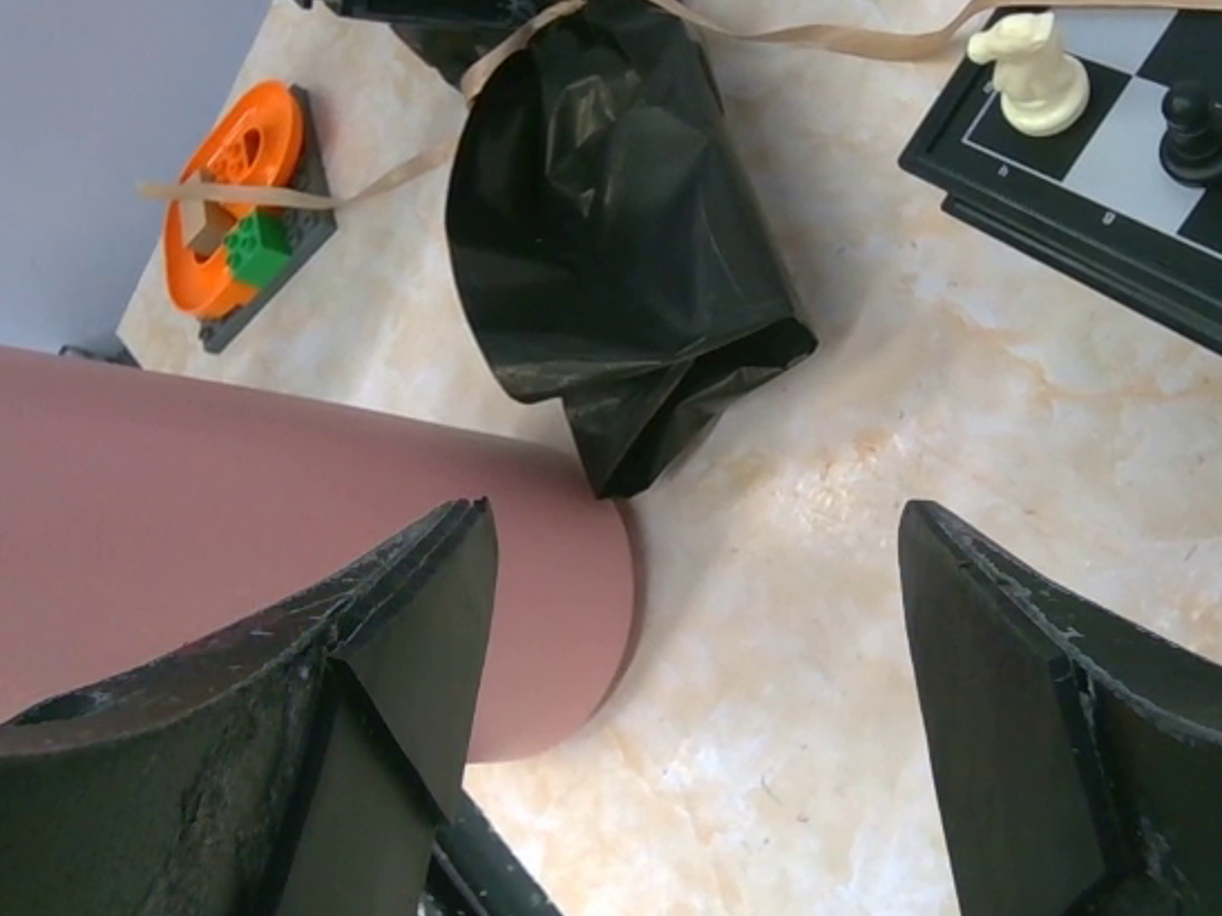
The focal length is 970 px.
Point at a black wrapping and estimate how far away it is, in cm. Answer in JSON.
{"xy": [633, 316], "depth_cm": 31.8}
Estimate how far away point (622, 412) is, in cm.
32.2
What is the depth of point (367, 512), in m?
0.283
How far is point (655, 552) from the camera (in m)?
0.372
